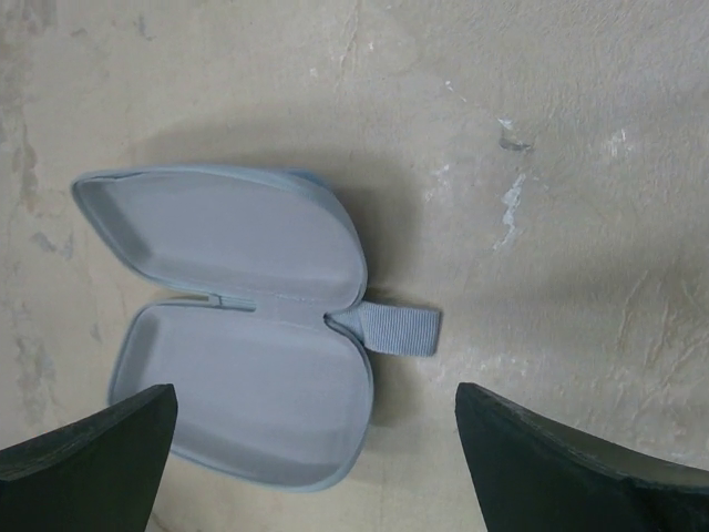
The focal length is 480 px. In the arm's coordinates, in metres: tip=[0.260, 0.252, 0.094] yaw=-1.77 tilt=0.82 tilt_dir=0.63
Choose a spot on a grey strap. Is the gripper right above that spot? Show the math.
Grey strap: at (394, 329)
Where the gripper would land: (429, 322)
Error right in the image ≈ -0.014 m
Error up in the image ≈ -0.005 m
Image right, in the arm's axes = (cos(yaw), sin(yaw)) = (cos(-1.77), sin(-1.77)) = (-0.198, -0.980)
Image up, in the arm's axes = (-sin(yaw), cos(yaw)) = (0.980, -0.198)
Move = error right × image right + error up × image up = -0.014 × (-0.198, -0.980) + (-0.005) × (0.980, -0.198) = (-0.002, 0.015) m
Goal = tip + move = (0.260, 0.252) + (-0.002, 0.015) = (0.258, 0.267) m
Distance to move = √((-0.002)² + 0.015²) = 0.015 m
Lined up (within 0.02 m)? 0.015 < 0.02, so yes
